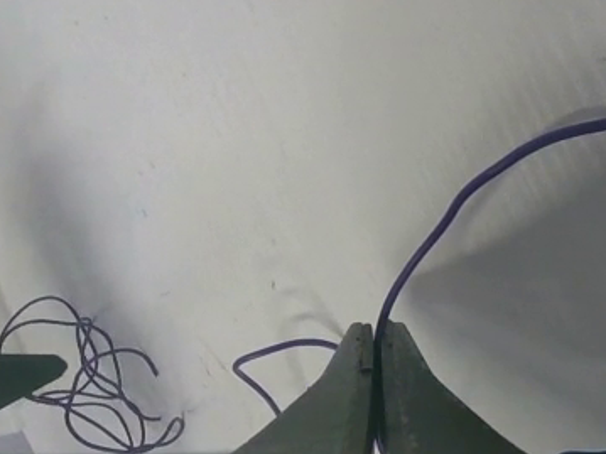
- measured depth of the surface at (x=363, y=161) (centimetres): 14.8
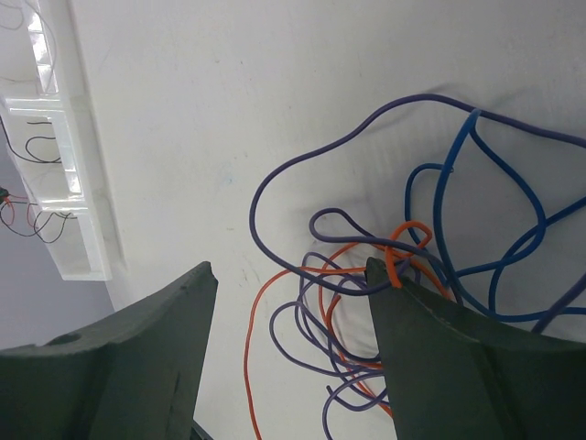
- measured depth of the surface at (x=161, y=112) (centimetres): 27.7
